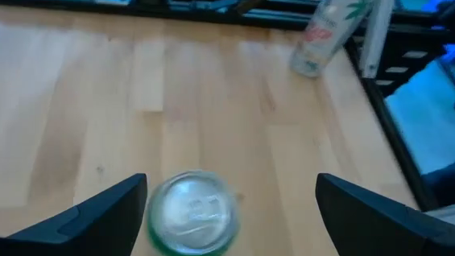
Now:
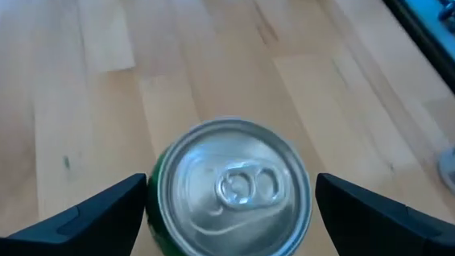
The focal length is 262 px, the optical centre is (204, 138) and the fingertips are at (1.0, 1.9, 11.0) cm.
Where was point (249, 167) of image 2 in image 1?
[204, 200]
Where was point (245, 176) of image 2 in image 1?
[201, 203]
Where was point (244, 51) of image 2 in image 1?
[245, 115]
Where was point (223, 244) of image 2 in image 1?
[187, 239]
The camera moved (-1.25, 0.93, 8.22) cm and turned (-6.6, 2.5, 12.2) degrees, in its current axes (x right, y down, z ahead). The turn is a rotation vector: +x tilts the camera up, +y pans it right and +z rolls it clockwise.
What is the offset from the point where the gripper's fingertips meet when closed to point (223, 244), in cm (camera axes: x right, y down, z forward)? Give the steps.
Match in image 1: (187, 239)
Lens distortion: small
Corrected for the turn = (187, 239) rotated by (6.6, -2.5, -12.2) degrees = (194, 208)
Shift in y = 208 - 244 = -36 px
Pixels from centre = 208 - 138 = 70 px
Depth = (focal length · move down - pixels from centre · move ahead) / shift = (262 · 0.93 - 70 · 8.22) / (-36) = (243.66 - 575.4) / (-36) = -331.74 / (-36) = 9.2 cm
Right of the camera = (x - centre x) · depth / focal length = (223 - 204) · 9.2 / 262 = 0.7 cm
Down from the camera = (y - centre y) · depth / focal length = (244 - 138) · 9.2 / 262 = 3.7 cm
From the fingertips = (right, down, depth) - fingertips = (0.7, 3.7, 9.2) - (1.0, 1.9, 11.0) = (-0.3, 1.8, -1.8) cm
Would the fingertips close on that exact spot? maybe
